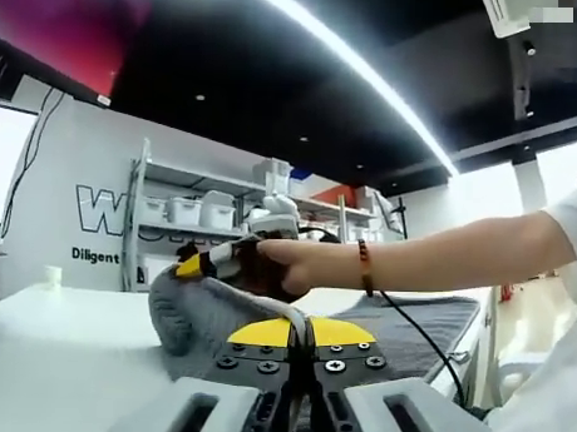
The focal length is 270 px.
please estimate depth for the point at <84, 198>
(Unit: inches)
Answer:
Roughly 72.6 inches from the viewpoint.
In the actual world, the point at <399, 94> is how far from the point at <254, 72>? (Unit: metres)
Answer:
About 1.726 metres, straight-line.
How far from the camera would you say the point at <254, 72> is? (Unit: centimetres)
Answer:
That's 237.7 centimetres.
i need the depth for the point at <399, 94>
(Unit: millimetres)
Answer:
It's about 2740 millimetres away.
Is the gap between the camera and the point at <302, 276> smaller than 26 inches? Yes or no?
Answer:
Yes
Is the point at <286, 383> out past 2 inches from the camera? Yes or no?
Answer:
Yes
